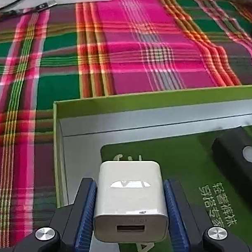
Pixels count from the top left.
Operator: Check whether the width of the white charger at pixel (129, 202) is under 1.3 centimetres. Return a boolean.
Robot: false
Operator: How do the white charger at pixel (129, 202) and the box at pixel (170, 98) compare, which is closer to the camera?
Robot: white charger
